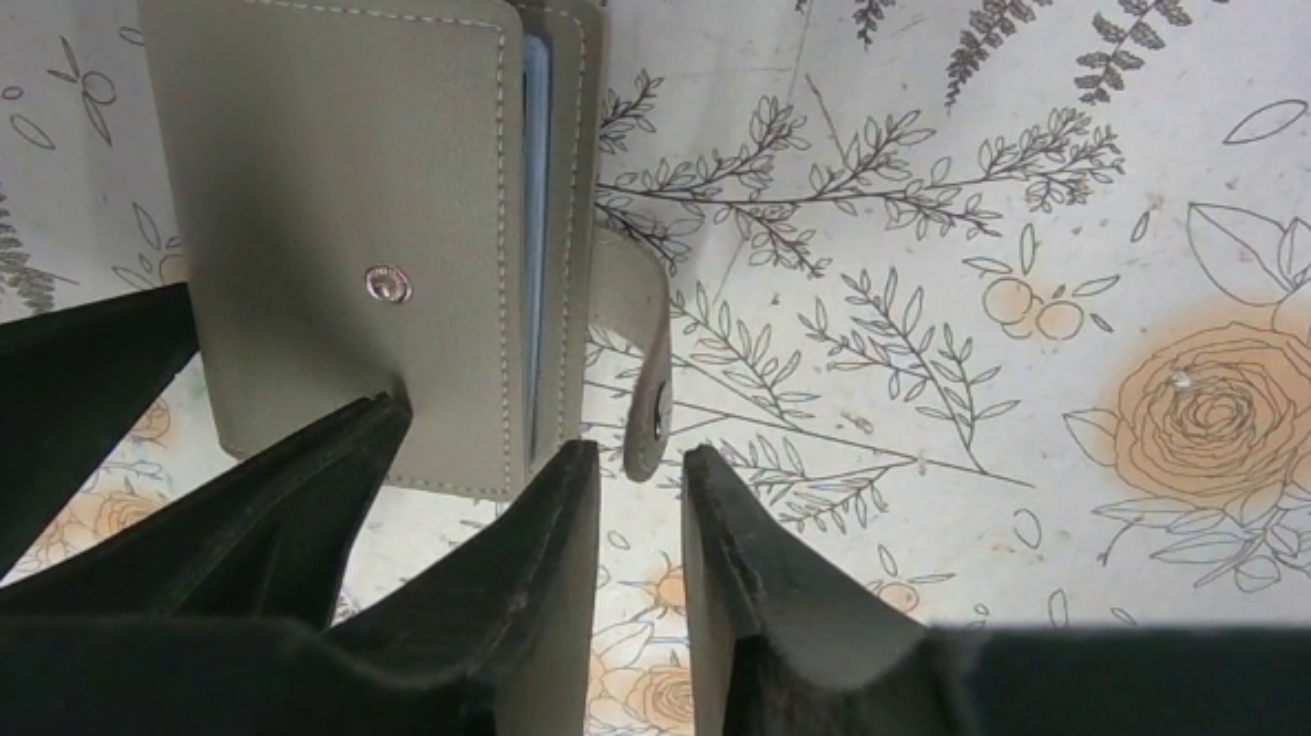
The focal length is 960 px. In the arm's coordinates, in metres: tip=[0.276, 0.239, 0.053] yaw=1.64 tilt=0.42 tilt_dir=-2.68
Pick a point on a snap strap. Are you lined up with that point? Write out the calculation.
Snap strap: at (655, 370)
Spot straight below the gripper: (675, 349)
Error right in the picture ≈ -0.002 m
Error up in the picture ≈ -0.003 m
Picture right, in the arm's axes = (cos(yaw), sin(yaw)) = (cos(1.64), sin(1.64)) = (-0.069, 0.998)
Picture up, in the arm's axes = (-sin(yaw), cos(yaw)) = (-0.998, -0.069)
Move = error right · picture right + error up · picture up = -0.002 · (-0.069, 0.998) + (-0.003) · (-0.998, -0.069) = (0.003, -0.002) m
New position = tip + move = (0.276, 0.239) + (0.003, -0.002) = (0.279, 0.237) m
Length of the move = √(0.003² + (-0.002)²) = 0.004 m
Lined up (within 0.02 m)? 0.004 < 0.02, so yes
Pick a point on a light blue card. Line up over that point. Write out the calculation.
Light blue card: at (533, 182)
Spot straight below the gripper: (675, 349)
Error right in the picture ≈ -0.023 m
Error up in the picture ≈ 0.034 m
Picture right, in the arm's axes = (cos(yaw), sin(yaw)) = (cos(1.64), sin(1.64)) = (-0.069, 0.998)
Picture up, in the arm's axes = (-sin(yaw), cos(yaw)) = (-0.998, -0.069)
Move = error right · picture right + error up · picture up = -0.023 · (-0.069, 0.998) + 0.034 · (-0.998, -0.069) = (-0.032, -0.025) m
New position = tip + move = (0.276, 0.239) + (-0.032, -0.025) = (0.244, 0.214) m
Length of the move = √((-0.032)² + (-0.025)²) = 0.041 m
Already lined up (within 0.02 m)? 0.041 ≥ 0.02, so no
